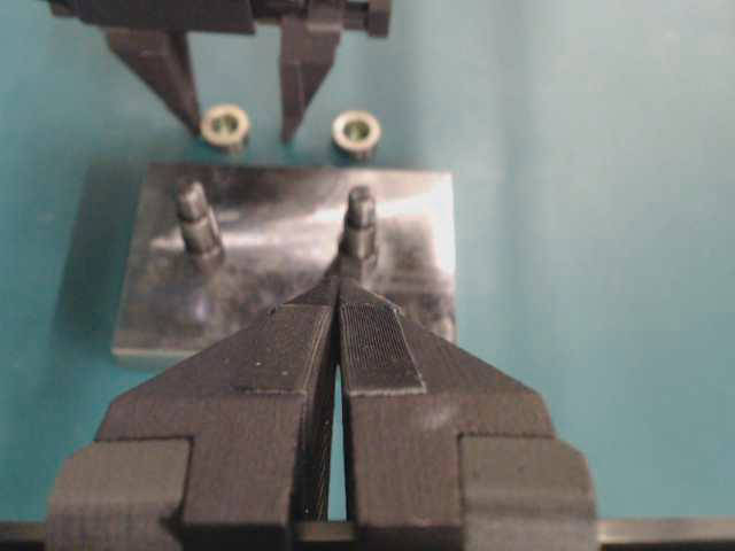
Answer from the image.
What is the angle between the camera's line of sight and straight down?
Roughly 27°.

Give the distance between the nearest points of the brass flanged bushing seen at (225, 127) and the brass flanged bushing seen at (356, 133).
Roughly 44 millimeters.

